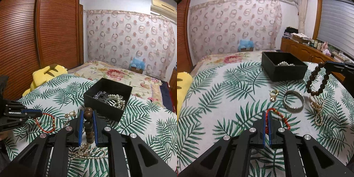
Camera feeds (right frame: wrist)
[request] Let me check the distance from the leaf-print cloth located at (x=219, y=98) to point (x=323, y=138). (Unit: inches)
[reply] 10.6 inches
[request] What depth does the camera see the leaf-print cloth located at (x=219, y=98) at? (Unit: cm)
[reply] 19.1 centimetres
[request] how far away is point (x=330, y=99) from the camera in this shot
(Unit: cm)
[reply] 22.1 centimetres
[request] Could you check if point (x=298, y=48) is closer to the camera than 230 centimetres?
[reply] Yep
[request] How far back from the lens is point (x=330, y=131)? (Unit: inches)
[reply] 5.4 inches
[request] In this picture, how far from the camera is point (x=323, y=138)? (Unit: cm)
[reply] 12.7 centimetres
